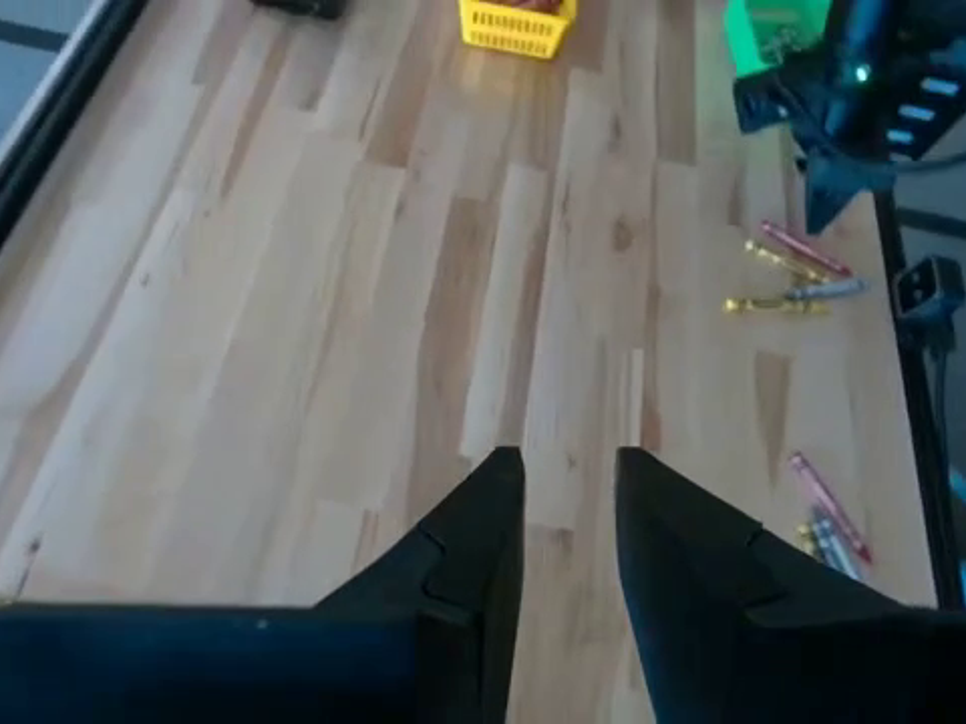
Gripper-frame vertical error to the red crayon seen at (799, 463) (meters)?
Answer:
0.184 m down.
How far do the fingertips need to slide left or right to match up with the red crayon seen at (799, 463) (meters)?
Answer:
0.207 m right.
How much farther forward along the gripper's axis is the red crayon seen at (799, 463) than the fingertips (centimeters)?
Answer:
34.8 cm.
